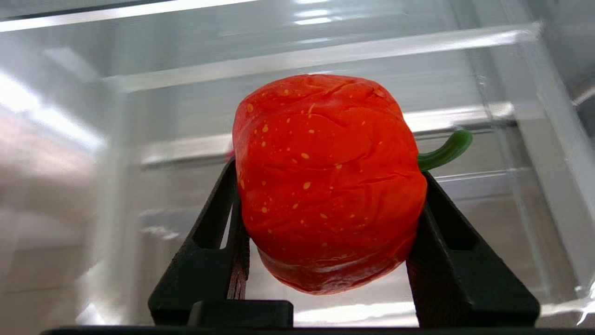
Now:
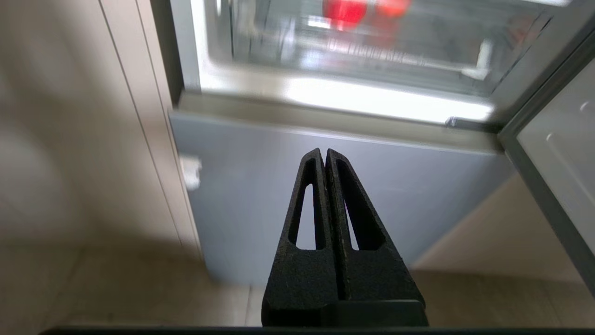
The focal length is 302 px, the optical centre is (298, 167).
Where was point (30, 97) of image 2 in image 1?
out of view
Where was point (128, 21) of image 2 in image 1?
out of view
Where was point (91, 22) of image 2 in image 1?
out of view
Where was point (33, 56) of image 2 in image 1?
out of view
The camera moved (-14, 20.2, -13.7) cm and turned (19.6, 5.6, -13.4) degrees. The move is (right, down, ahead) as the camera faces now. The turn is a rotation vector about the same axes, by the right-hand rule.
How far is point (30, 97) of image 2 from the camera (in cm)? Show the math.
Match in image 1: out of view, so can't triangulate
Depth by eye ≈ 54.9 cm
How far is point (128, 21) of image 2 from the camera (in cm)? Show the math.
Match in image 1: out of view, so can't triangulate
Depth by eye ≈ 44.2 cm
